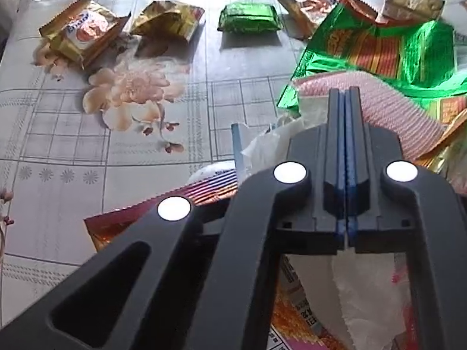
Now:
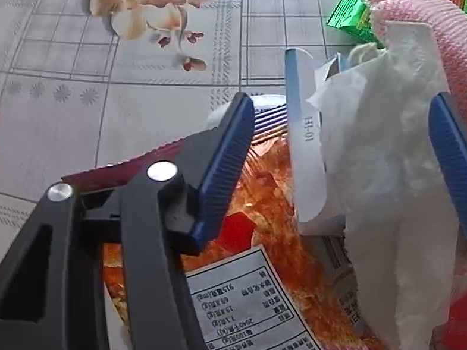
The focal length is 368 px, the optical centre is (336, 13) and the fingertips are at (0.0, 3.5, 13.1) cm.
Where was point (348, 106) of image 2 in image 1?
[267, 155]
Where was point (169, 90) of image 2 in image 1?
[156, 168]
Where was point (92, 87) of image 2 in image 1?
[92, 170]
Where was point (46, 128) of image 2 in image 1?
[56, 204]
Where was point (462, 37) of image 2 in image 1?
[373, 101]
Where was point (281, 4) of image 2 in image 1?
[239, 94]
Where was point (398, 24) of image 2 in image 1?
[306, 98]
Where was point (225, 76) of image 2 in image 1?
[199, 155]
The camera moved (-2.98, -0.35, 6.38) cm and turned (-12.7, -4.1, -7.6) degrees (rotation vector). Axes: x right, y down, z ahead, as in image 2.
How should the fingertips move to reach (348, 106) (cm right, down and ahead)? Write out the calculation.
Match in image 1: (267, 155)
Lens distortion: too large to triangulate
Depth by eye: about 12.0 cm
Right of the camera = (x - centre x) * depth / focal length = (348 - 336) * 12.0 / 368 = 0.4 cm
Down from the camera = (y - centre y) * depth / focal length = (106 - 13) * 12.0 / 368 = 3.0 cm
From the fingertips = (right, down, depth) - fingertips = (0.4, 3.0, 12.0) - (0.0, 3.5, 13.1) = (0.4, -0.5, -1.1) cm
Is that point where the fingertips would close? yes
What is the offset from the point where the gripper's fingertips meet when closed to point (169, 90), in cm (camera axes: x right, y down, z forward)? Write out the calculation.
Match in image 1: (156, 168)
Lens distortion: too large to triangulate
Depth by eye: about 23.4 cm
Right of the camera: about -11.6 cm
Down from the camera: about 5.3 cm
From the fingertips = (right, down, depth) - fingertips = (-11.6, 5.3, 23.4) - (0.0, 3.5, 13.1) = (-11.6, 1.8, 10.3) cm
Is that point where the fingertips would close? no
